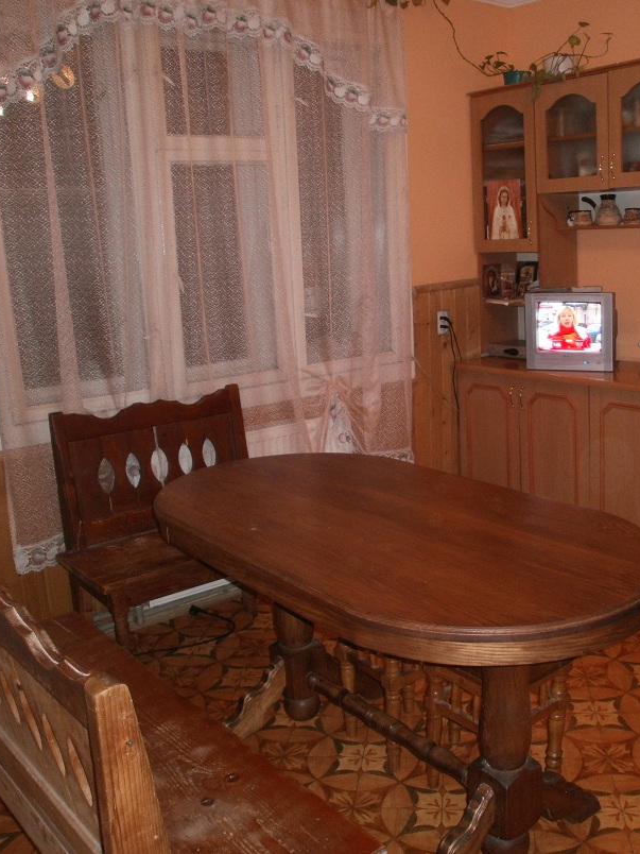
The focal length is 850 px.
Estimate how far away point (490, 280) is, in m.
4.396
